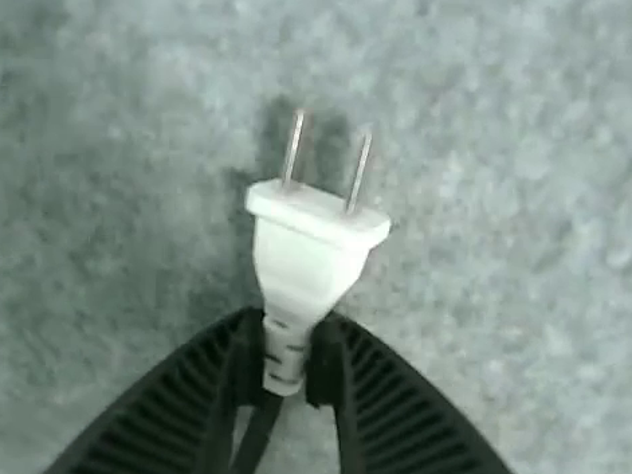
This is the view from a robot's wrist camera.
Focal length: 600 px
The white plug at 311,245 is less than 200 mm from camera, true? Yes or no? Yes
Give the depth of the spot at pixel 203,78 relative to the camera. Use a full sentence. The spot at pixel 203,78 lies at roughly 110 mm from the camera.
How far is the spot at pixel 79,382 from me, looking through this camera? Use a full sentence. The distance from the camera to the spot at pixel 79,382 comes out to 138 mm.
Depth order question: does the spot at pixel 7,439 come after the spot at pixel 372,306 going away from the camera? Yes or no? Yes
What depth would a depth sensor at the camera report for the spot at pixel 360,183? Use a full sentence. The distance between the lens and the spot at pixel 360,183 is 104 mm.
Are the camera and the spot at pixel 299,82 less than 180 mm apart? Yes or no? Yes
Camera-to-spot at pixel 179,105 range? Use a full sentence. Judging by eye, the spot at pixel 179,105 is 113 mm from the camera.
